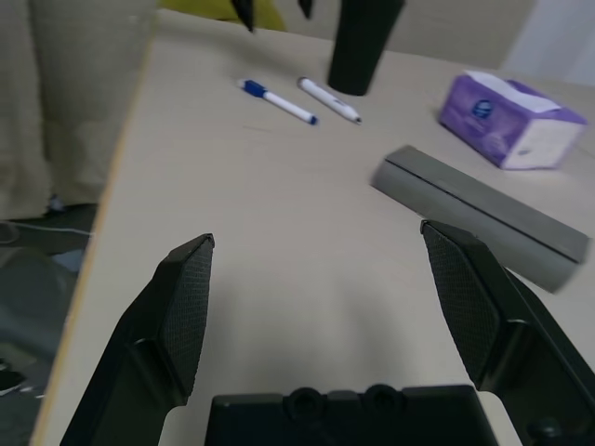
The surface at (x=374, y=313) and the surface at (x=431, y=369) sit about 4.0 cm from each other.
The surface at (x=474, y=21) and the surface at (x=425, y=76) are 60.1 cm apart.
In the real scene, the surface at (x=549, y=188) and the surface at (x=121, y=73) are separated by 103.9 cm, point to point.
